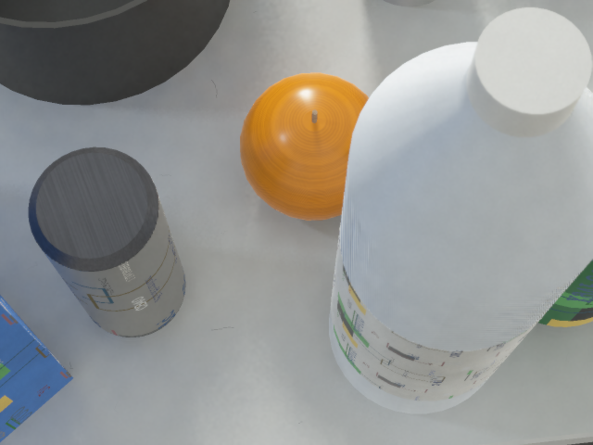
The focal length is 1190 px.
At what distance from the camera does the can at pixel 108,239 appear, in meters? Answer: 0.475 m
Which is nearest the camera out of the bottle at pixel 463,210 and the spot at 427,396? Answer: the bottle at pixel 463,210
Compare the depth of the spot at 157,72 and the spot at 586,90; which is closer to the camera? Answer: the spot at 586,90
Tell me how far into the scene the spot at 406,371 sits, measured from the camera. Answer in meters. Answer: 0.493 m
